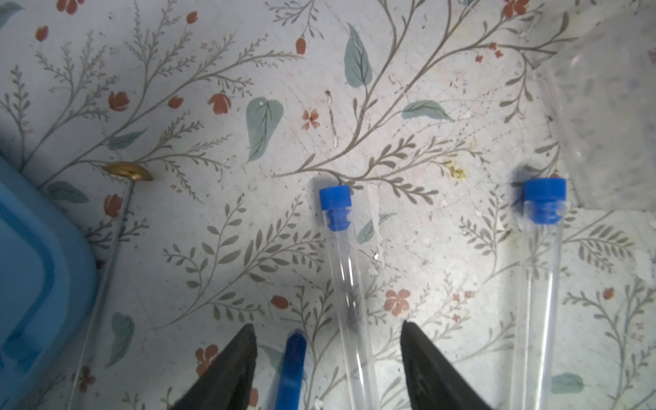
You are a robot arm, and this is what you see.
Would a person facing the camera need to reach to their right to get the thin rod located at (108,266)?
Answer:
Yes.
Does the thin rod located at (108,266) sit sideways between the blue tweezers located at (293,366) and the image's left edge?
Answer:
Yes.
